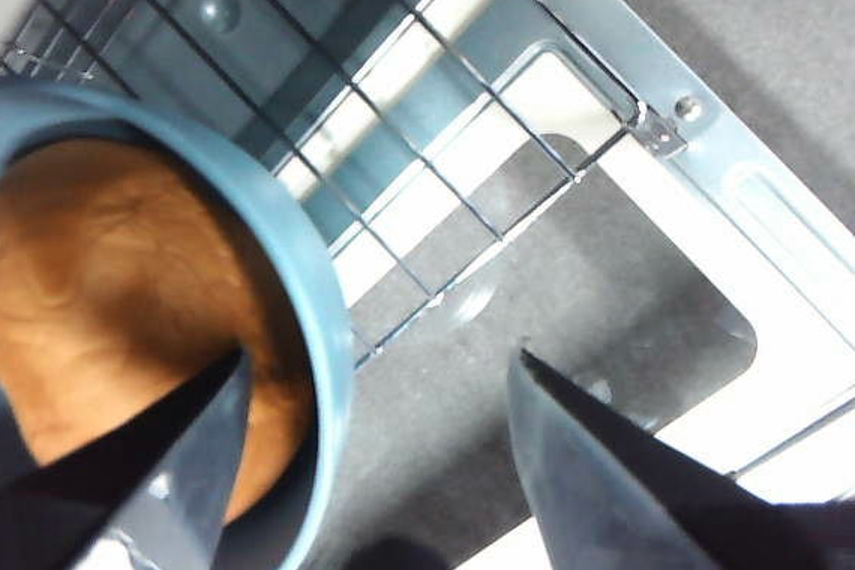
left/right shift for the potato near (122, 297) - 5 cm to the left
